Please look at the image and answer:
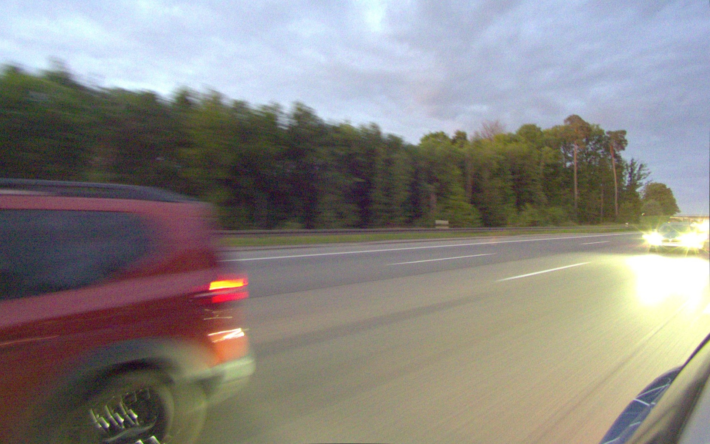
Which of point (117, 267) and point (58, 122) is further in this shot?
point (58, 122)

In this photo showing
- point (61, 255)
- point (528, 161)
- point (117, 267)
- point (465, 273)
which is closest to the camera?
point (61, 255)

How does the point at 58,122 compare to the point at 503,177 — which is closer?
the point at 58,122

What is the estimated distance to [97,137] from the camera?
35298 millimetres

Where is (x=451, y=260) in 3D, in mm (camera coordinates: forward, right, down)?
(12913, 3563, 1446)

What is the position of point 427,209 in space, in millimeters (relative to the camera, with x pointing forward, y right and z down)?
(56901, 11979, -1193)

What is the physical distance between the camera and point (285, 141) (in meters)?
44.0

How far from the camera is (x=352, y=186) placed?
167 feet

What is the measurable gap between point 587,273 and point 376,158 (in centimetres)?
4486

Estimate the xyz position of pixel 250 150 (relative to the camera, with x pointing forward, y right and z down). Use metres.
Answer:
(36.58, -9.96, -6.48)

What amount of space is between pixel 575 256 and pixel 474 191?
175ft

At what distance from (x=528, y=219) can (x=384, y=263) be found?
56527 millimetres

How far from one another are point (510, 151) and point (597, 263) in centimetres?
6708

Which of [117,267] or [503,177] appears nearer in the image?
[117,267]

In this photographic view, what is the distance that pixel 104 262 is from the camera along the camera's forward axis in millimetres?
2116

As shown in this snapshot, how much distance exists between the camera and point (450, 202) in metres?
58.2

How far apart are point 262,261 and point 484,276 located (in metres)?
7.02

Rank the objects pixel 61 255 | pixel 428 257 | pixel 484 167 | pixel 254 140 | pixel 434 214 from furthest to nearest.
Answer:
1. pixel 484 167
2. pixel 434 214
3. pixel 254 140
4. pixel 428 257
5. pixel 61 255

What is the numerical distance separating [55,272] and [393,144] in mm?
63071

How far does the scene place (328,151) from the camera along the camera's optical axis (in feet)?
165

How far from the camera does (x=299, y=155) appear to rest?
2040 inches

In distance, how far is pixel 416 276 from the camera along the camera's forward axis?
9179mm

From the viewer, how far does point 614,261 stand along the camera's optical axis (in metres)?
13.4
